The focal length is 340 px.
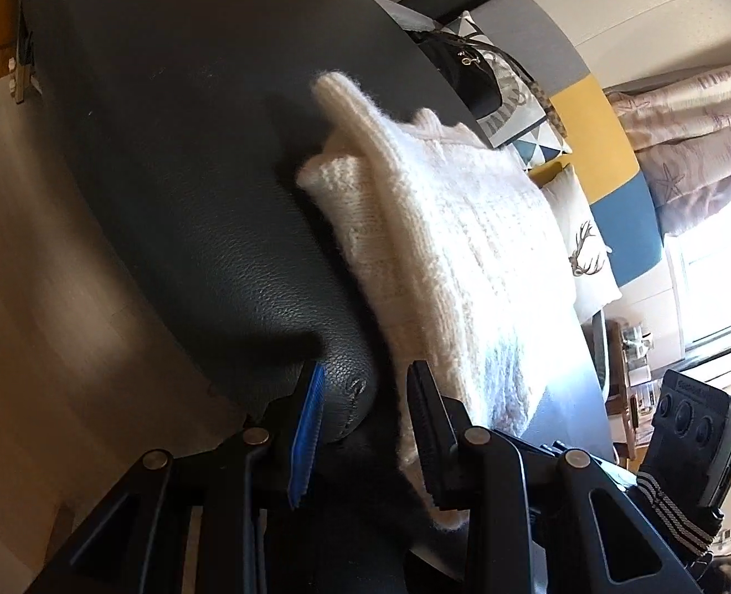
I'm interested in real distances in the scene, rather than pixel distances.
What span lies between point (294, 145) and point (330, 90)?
4.5cm

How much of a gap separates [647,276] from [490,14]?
129.8cm

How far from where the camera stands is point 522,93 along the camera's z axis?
0.77 metres

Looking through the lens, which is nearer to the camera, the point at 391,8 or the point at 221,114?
the point at 221,114

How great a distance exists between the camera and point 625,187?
2.901 feet

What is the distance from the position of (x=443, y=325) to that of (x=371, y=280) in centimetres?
3.8

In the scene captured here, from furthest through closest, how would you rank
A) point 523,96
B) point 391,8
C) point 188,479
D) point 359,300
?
point 523,96
point 391,8
point 359,300
point 188,479

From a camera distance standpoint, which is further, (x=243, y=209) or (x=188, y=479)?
(x=243, y=209)

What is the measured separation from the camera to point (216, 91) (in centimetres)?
14.0

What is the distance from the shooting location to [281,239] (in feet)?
0.47

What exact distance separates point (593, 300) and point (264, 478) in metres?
1.22

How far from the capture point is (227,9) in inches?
6.45

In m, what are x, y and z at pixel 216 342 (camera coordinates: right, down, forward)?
(-0.054, 0.017, 0.116)

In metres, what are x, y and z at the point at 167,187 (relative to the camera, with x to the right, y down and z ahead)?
(-0.077, -0.042, 0.112)

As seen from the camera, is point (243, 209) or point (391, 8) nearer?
point (243, 209)

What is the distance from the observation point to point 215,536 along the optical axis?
1.88 inches

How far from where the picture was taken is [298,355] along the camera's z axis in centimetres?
13.4

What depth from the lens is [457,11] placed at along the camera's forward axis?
2.728ft

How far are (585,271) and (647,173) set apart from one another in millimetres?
493

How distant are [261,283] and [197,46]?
148 millimetres

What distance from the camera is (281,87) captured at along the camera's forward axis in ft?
0.58

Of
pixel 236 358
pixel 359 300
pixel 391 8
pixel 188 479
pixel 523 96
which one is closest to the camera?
pixel 188 479

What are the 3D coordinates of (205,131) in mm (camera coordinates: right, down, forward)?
(-73, -75, 130)
